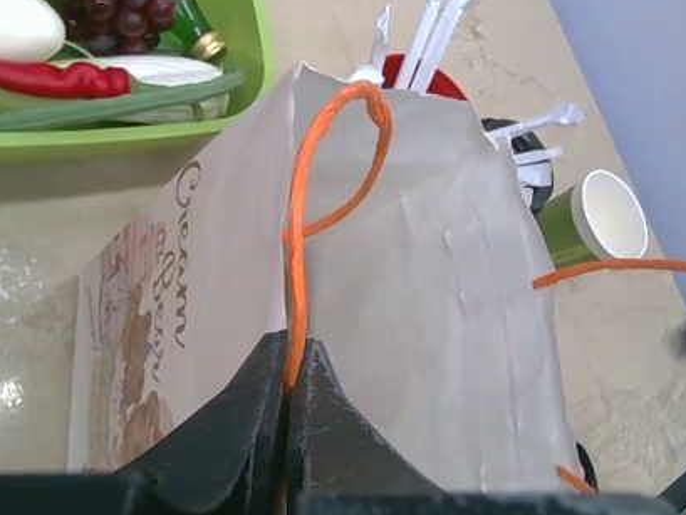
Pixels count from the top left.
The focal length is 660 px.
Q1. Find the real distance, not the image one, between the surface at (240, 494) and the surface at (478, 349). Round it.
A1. 0.22 m

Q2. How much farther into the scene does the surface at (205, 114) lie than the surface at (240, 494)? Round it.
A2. 0.36 m

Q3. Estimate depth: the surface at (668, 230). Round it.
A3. 0.87 m

